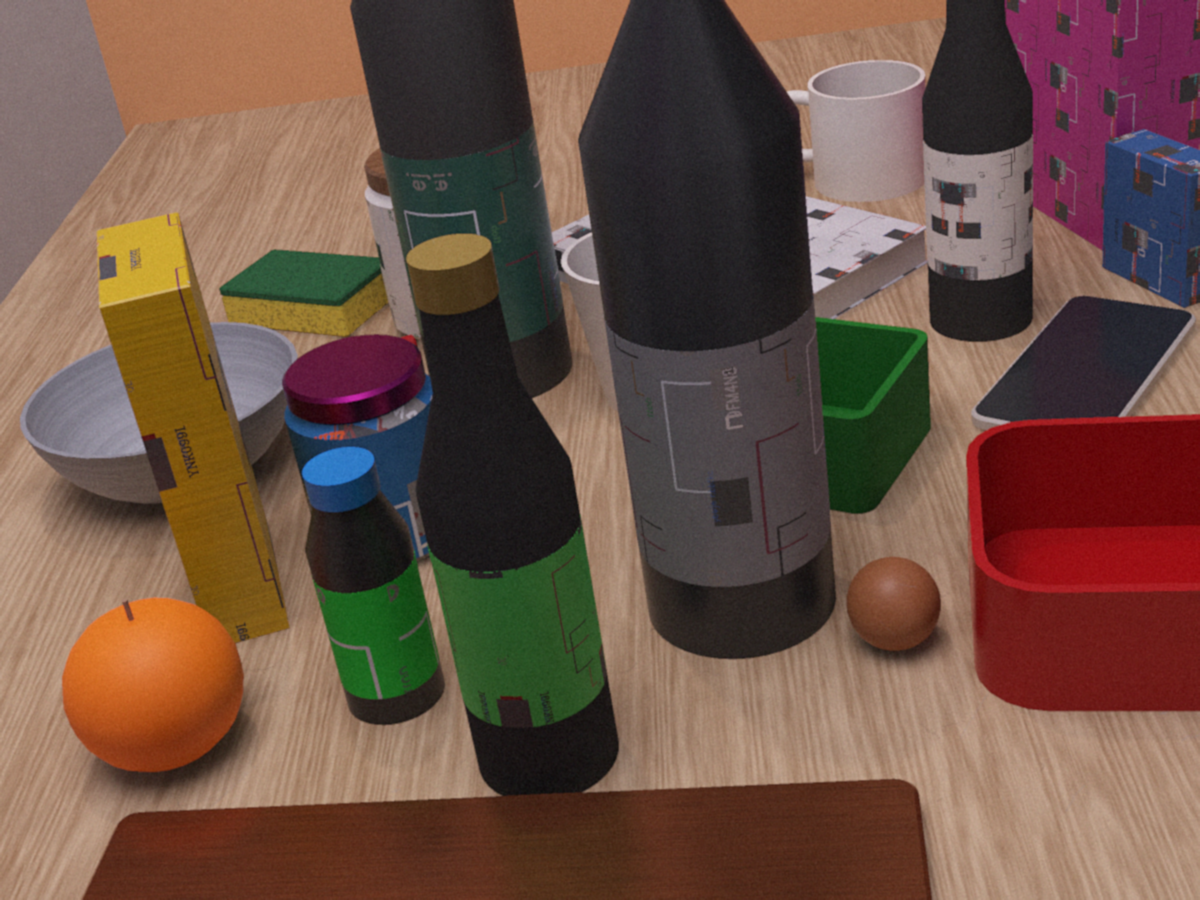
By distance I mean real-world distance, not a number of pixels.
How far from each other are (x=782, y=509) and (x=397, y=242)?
0.41 meters

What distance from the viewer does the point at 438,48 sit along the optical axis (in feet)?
2.75

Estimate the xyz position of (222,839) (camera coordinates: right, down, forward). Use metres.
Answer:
(-0.151, 0.155, 0.642)

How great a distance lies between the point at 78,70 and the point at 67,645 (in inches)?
92.92

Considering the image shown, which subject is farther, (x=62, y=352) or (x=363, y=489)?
(x=62, y=352)

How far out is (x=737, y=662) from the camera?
71.3 cm

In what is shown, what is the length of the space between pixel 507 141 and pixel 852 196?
1.132 ft

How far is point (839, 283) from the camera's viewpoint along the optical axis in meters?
0.98

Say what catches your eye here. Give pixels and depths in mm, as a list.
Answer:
- bottle (506, 542): 588 mm
- phone (1087, 363): 881 mm

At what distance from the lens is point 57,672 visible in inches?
30.58

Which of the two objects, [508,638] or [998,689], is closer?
[508,638]

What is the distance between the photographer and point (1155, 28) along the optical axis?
93.8cm

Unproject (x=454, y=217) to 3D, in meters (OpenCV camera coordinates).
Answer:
(-0.080, -0.128, 0.887)

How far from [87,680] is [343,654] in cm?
10.6

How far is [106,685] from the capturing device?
663 mm

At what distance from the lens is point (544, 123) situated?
1372mm

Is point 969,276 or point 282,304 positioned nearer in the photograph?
point 969,276

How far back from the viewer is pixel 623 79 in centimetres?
60.6
